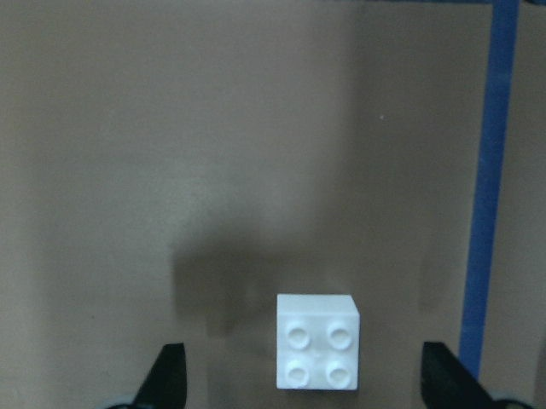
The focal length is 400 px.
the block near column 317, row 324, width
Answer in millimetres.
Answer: 32mm
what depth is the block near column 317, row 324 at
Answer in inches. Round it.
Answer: 6in
